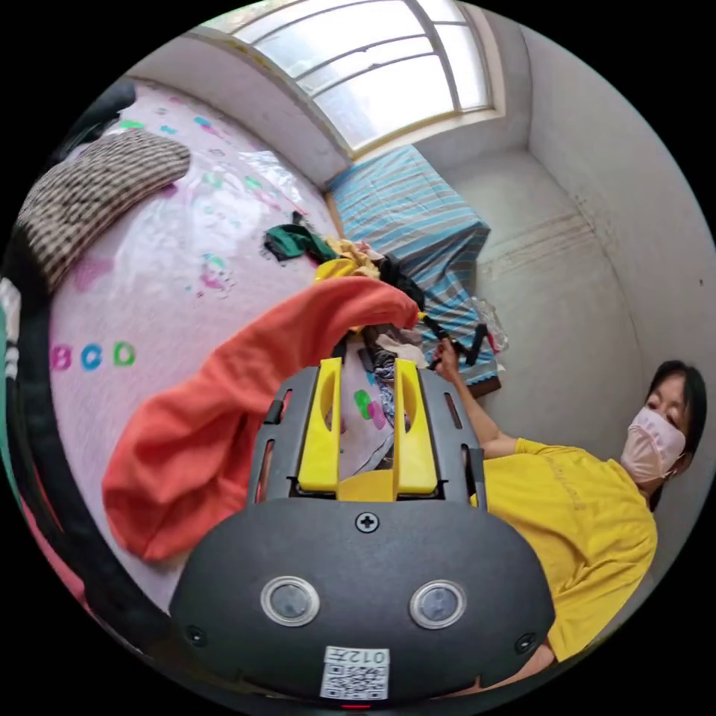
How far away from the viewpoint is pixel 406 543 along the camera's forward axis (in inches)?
1.67

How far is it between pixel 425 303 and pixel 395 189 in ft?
4.85

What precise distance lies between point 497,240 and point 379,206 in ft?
5.26

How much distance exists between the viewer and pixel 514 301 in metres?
2.11

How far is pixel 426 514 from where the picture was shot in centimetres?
4.9

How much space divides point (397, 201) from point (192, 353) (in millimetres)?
2509

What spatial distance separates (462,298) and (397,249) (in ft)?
2.69

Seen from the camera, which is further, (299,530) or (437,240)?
(437,240)

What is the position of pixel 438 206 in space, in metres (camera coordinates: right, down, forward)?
(0.842, -1.681, 1.754)

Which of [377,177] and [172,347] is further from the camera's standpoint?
[377,177]

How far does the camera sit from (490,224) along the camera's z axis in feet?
6.79

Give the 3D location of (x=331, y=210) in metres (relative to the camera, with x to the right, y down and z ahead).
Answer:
(-0.378, -2.056, 2.343)

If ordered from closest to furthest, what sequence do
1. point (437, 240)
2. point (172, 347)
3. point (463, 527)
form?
point (463, 527) → point (172, 347) → point (437, 240)

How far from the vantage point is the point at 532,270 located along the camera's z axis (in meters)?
1.94

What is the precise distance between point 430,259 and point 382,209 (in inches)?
31.98

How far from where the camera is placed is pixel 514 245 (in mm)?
2006

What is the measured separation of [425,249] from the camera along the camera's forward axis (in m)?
1.86

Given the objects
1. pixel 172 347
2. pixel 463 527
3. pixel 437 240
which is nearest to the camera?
pixel 463 527

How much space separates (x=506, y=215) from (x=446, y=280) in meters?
1.57

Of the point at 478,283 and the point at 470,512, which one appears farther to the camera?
the point at 478,283

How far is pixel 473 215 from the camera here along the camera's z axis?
5.253 feet

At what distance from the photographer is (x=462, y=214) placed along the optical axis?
1.65 m

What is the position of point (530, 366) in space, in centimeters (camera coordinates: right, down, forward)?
(203.9, 2.4, 200.4)
